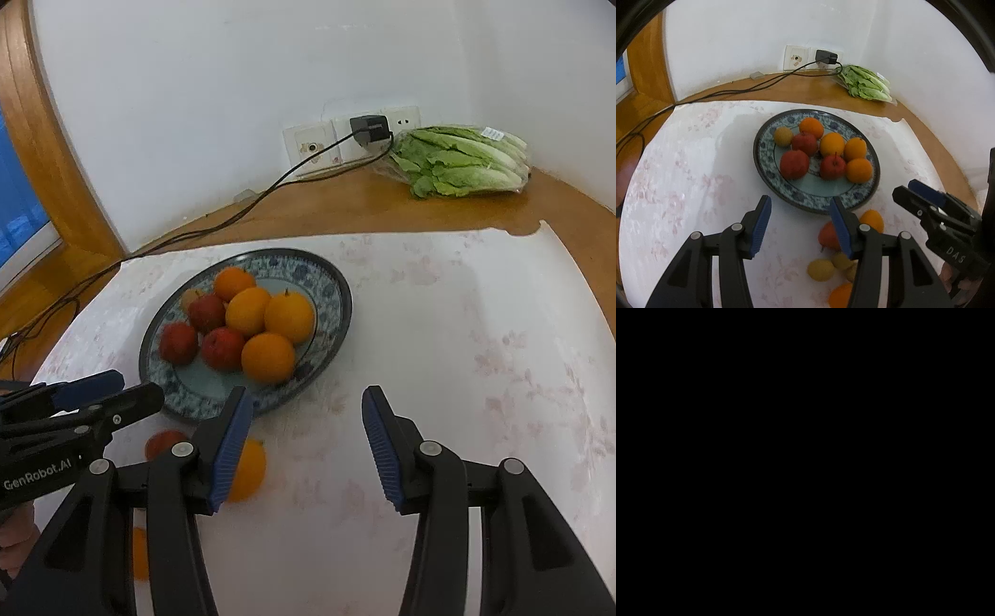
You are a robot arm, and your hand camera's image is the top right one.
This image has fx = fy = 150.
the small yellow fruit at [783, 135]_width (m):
0.023
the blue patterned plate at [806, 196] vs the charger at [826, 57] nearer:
blue patterned plate
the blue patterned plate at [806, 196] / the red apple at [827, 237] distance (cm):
5.4
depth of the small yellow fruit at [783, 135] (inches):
7.0
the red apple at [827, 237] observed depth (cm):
11.2
